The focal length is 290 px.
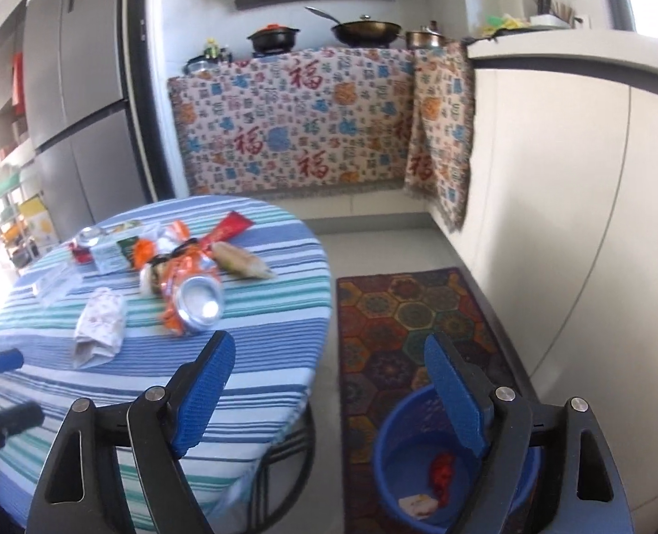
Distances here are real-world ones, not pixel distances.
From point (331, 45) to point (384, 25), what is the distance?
45.6 centimetres

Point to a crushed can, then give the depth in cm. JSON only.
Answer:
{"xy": [201, 300], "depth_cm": 24.7}

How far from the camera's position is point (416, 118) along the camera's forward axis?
894 mm

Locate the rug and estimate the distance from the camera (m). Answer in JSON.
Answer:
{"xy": [404, 304], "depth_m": 0.906}

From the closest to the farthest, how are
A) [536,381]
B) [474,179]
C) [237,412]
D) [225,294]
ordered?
[237,412]
[225,294]
[536,381]
[474,179]

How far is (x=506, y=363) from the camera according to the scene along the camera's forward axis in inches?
26.09

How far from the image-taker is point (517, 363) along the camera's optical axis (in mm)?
617

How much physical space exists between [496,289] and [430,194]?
1.617ft

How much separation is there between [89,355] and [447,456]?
0.626 m

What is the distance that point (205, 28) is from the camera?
105.5cm

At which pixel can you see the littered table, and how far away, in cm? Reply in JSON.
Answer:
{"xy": [256, 360], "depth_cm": 22.1}

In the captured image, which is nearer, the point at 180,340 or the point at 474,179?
the point at 180,340

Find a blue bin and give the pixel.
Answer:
(390, 443)

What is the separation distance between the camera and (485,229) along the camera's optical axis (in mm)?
722

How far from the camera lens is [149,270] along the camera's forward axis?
28.3cm

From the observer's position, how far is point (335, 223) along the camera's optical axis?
1.237 metres

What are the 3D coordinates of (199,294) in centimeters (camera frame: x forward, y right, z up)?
(24.7, -12.0, -2.6)

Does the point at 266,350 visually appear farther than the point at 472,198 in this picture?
No

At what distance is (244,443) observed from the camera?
0.160 metres

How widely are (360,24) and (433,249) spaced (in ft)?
3.359

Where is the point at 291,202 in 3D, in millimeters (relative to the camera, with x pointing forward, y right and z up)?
(1161, -157, 268)
